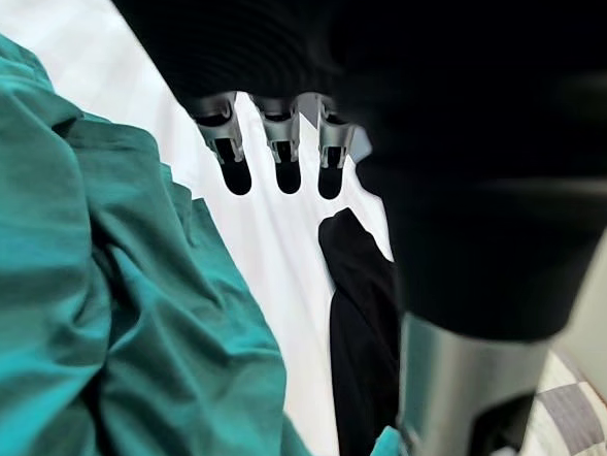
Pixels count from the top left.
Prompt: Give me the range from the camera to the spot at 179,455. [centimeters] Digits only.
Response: 10.7

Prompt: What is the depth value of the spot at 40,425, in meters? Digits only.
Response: 0.079

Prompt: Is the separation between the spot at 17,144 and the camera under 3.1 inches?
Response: No.

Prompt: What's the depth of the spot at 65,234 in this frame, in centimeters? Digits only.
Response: 11.5

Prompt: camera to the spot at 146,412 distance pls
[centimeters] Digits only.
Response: 10.5

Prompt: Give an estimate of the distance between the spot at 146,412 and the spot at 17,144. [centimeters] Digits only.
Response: 11.2

